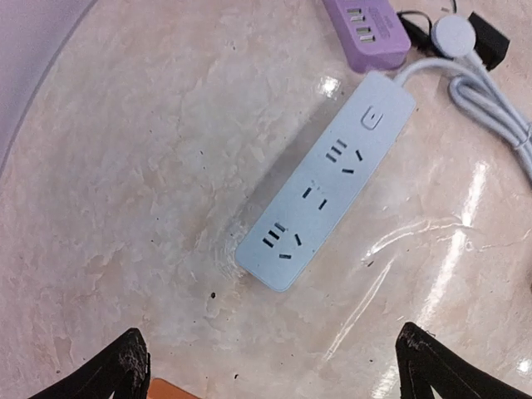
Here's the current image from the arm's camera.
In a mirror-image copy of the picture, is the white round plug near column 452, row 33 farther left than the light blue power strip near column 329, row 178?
Yes

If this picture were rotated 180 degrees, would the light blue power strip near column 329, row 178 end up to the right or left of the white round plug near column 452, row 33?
Right

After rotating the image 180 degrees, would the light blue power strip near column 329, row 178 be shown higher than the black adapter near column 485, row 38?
Yes

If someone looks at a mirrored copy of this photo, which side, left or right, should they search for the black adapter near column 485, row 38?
Left

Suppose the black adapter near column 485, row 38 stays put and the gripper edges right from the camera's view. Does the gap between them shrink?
Yes

